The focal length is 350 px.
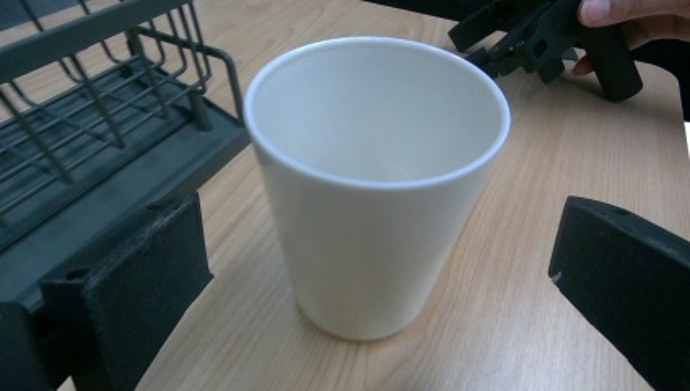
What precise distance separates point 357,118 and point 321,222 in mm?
61

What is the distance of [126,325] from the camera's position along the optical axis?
6.0 centimetres

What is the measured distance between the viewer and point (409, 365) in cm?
14.7

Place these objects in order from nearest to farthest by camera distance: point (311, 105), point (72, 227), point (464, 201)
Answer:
point (464, 201), point (311, 105), point (72, 227)

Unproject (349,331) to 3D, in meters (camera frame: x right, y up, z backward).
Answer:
(0.002, -0.055, -0.143)

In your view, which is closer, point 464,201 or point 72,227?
point 464,201

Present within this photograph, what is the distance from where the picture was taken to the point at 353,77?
12.7 centimetres

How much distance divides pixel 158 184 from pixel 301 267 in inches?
4.72

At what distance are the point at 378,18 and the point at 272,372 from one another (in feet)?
1.199

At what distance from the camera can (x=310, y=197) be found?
0.083m

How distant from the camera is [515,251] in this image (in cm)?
18.4

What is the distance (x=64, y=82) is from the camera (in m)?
0.293

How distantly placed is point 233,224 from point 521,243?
15.6cm

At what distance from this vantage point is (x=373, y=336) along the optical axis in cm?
14.6

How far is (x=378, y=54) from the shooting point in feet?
0.399

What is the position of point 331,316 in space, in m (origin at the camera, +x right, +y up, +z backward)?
(-0.005, -0.047, -0.137)

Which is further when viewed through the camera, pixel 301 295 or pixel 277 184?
pixel 301 295

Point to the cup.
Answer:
(375, 178)
